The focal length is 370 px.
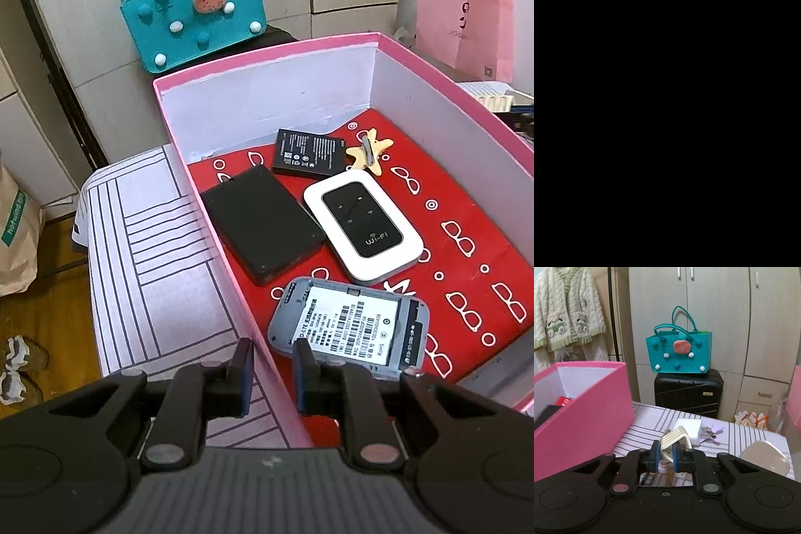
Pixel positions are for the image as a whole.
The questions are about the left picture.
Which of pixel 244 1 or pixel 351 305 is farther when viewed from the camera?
pixel 244 1

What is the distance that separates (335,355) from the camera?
0.726ft

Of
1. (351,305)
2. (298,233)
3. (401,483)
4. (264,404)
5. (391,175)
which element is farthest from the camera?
(391,175)

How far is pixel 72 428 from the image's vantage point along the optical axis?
0.199 feet

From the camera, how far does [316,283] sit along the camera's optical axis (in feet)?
0.834

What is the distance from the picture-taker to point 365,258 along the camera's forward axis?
0.834 feet

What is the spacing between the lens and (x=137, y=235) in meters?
0.307

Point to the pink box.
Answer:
(265,352)

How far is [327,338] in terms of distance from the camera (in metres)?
0.230

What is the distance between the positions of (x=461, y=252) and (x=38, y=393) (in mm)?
1081

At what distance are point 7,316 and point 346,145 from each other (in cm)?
119.9

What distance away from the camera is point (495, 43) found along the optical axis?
63.6 cm

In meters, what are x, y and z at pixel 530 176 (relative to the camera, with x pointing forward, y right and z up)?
(0.193, 0.175, 0.060)

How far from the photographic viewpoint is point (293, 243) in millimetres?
263

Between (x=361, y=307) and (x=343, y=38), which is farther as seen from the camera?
(x=343, y=38)

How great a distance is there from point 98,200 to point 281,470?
1.123ft

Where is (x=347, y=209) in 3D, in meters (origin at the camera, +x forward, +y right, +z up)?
(0.280, 0.062, 0.044)

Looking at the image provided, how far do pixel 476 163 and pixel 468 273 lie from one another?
0.279ft
